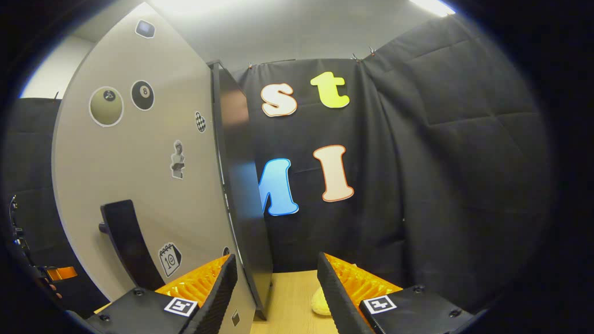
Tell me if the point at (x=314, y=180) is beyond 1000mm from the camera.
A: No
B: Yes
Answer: A
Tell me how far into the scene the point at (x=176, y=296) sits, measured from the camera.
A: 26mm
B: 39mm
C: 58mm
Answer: C
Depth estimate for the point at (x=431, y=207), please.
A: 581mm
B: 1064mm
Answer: A
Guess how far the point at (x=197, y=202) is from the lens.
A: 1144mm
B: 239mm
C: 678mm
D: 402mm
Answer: B
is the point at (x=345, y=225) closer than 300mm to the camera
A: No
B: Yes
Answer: A
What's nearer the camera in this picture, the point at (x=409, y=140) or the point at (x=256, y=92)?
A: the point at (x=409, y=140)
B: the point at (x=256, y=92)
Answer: A
